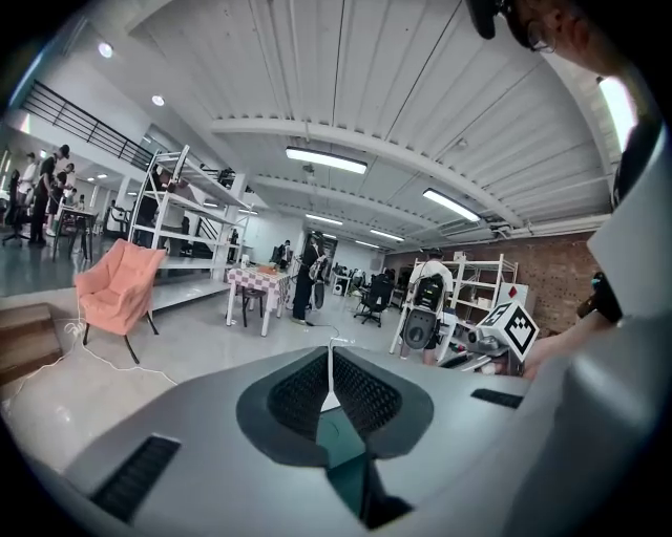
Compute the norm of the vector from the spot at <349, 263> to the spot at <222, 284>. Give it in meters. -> 3.46
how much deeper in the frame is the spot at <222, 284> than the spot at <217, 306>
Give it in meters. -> 0.63
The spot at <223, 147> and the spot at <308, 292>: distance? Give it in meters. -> 3.00
